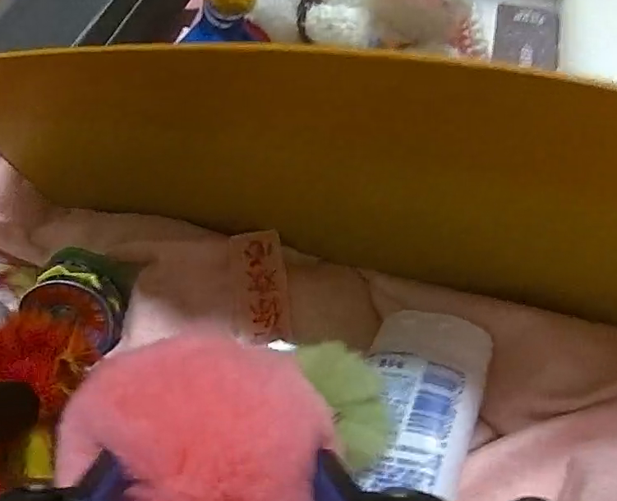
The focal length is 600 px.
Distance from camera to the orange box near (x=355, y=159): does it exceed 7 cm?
yes

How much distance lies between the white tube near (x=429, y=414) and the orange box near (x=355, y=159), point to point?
7.9 cm

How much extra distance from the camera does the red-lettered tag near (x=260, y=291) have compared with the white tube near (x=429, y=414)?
4.7 cm

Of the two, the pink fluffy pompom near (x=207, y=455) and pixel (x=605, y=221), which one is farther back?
pixel (x=605, y=221)

